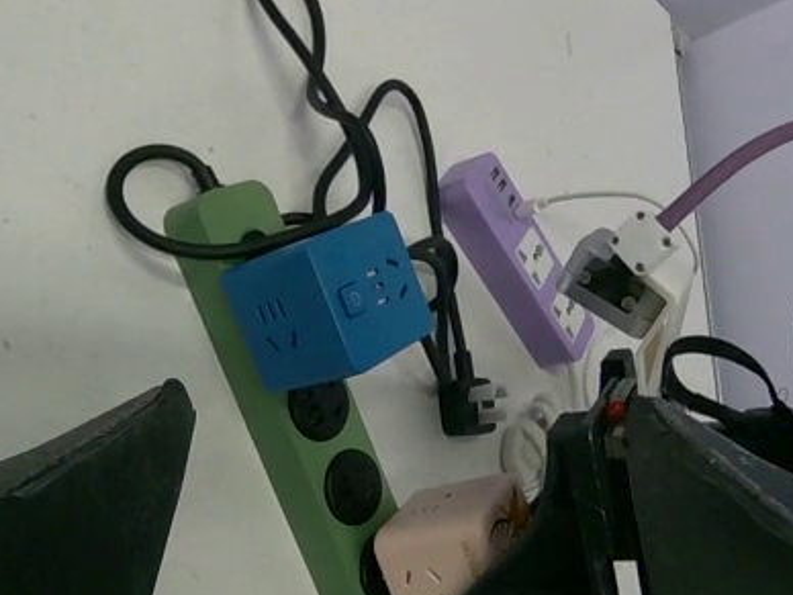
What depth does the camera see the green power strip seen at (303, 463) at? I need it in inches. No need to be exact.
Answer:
15 in
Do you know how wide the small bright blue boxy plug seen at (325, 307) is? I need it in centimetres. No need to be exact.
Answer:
8 cm
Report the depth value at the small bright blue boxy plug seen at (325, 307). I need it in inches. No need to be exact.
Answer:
13 in
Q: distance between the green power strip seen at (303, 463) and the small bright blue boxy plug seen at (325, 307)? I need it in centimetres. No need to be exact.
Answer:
9 cm
